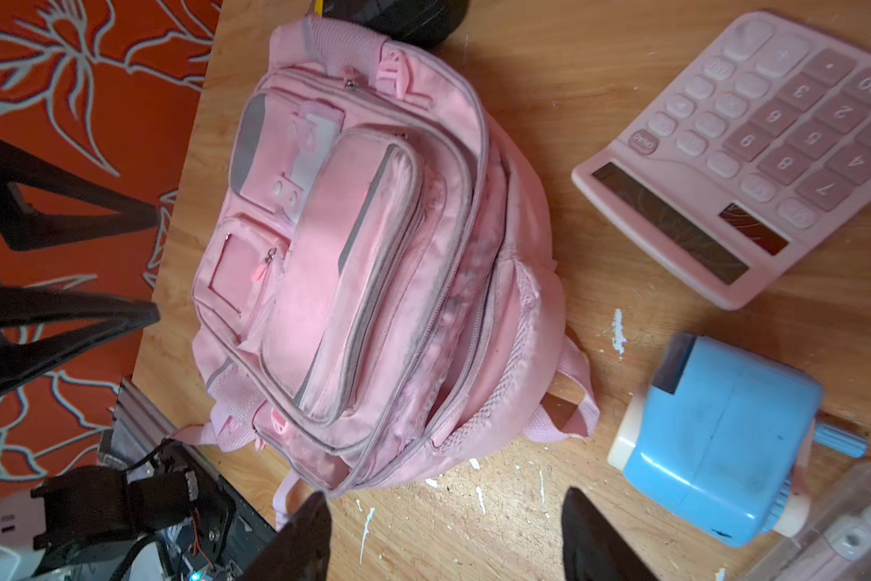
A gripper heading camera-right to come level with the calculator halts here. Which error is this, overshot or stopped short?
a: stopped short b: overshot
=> a
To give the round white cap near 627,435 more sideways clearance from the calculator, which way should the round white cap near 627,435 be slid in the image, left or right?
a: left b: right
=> a
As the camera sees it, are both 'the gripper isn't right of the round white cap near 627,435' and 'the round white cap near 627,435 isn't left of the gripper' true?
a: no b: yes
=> b
